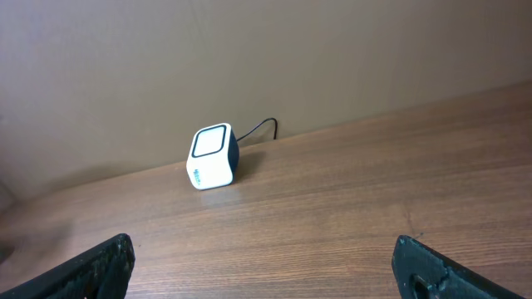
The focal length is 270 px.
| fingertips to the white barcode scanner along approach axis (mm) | 398 |
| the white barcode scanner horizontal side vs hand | left |
